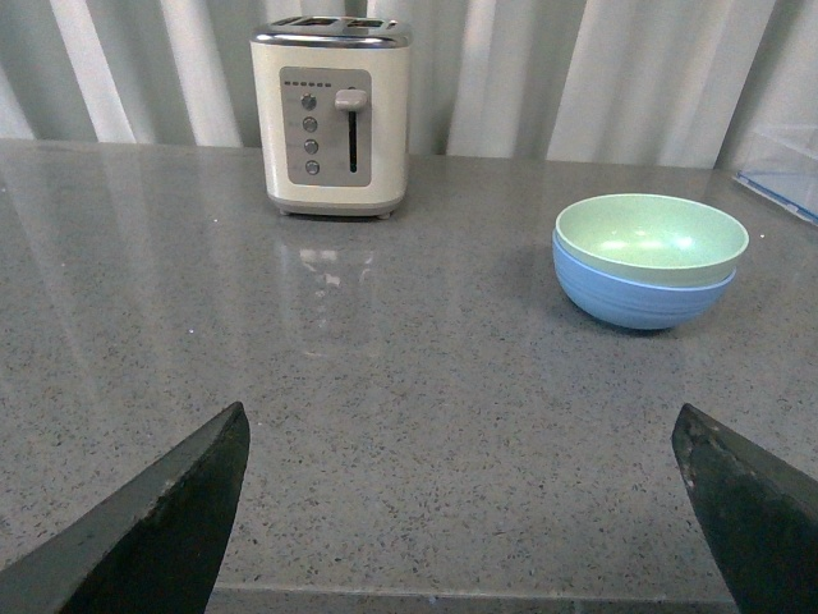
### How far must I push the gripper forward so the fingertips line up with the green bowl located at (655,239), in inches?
13.1 in.

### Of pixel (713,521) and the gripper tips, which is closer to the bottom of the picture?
Pixel (713,521).

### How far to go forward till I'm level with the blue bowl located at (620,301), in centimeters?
23.7 cm.

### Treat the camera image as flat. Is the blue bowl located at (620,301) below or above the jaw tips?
Above.

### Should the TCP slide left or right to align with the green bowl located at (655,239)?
Right.

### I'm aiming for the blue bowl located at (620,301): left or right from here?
Right.

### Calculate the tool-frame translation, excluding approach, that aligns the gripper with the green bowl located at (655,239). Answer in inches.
Right: 8.0 in / down: 3.7 in.

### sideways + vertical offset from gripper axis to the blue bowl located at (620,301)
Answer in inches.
Right: 5.5 in / down: 4.0 in.

